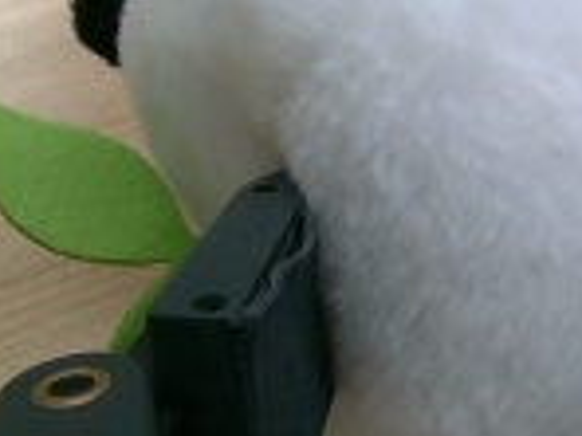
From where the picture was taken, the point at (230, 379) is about 0.070 meters away.
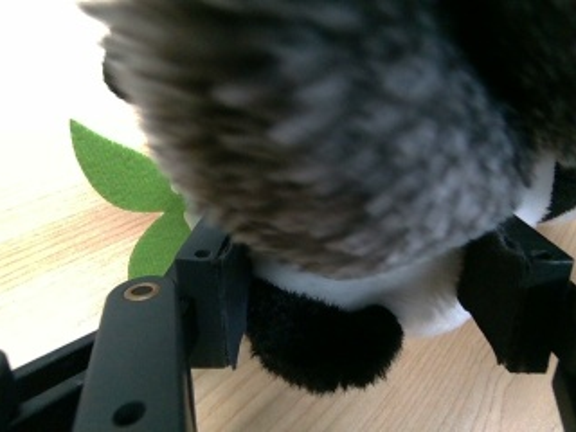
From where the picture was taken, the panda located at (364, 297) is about 0.087 meters away.
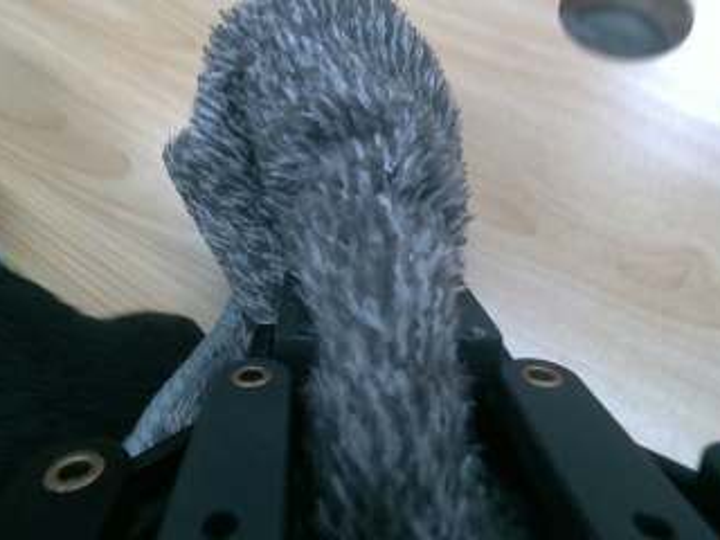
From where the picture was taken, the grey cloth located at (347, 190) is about 0.086 meters away.
